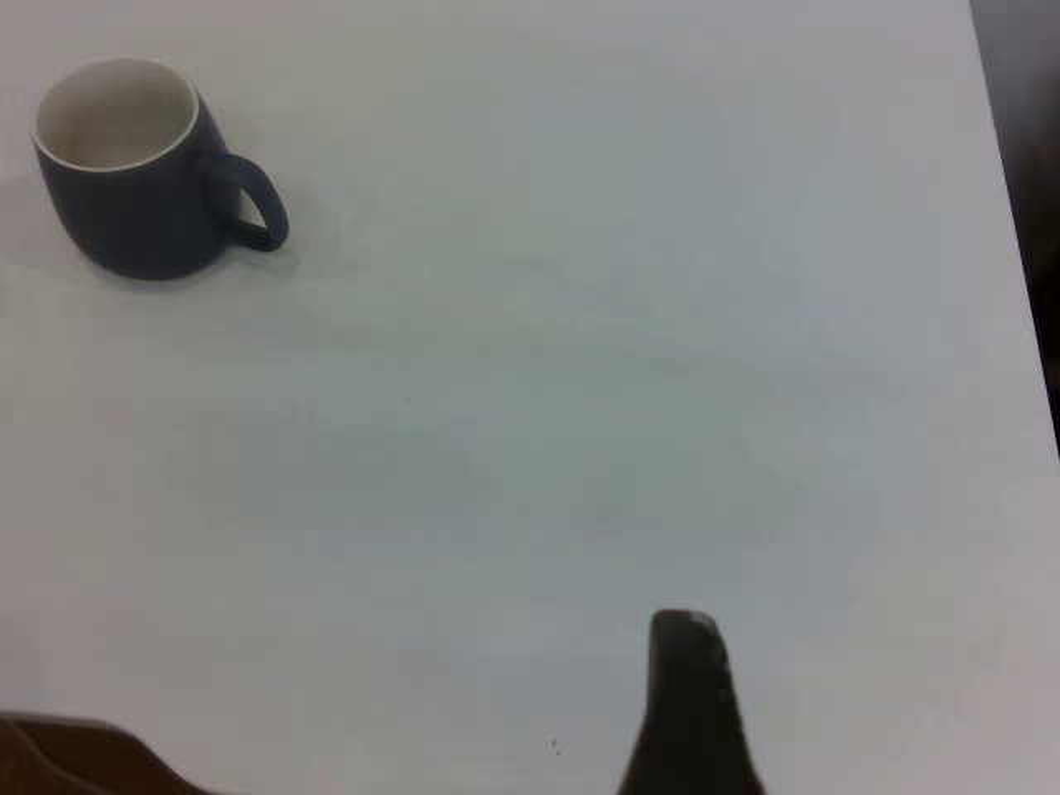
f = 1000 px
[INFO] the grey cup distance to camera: 48 cm
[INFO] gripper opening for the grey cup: 9 cm
